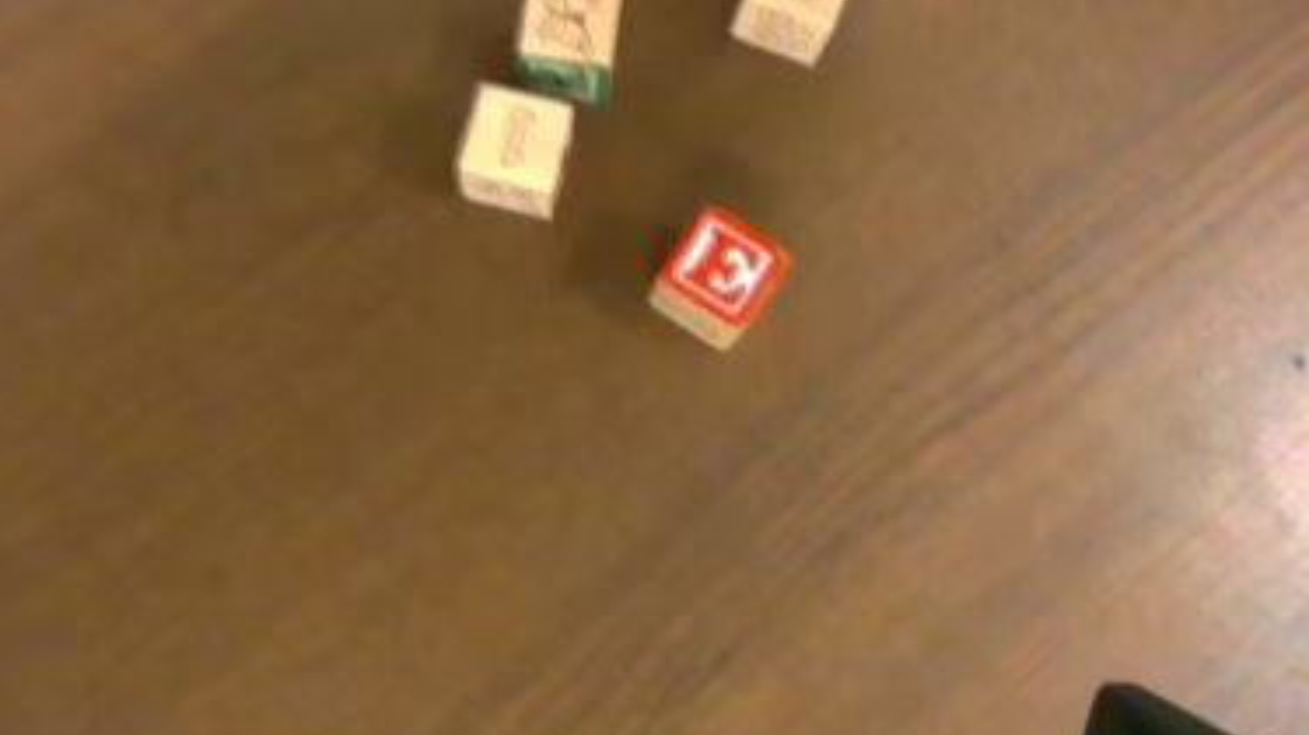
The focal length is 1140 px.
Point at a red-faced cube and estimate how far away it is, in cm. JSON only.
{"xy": [722, 267], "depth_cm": 34.7}
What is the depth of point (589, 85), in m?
0.376
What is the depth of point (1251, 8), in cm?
39.5
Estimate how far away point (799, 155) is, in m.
0.387
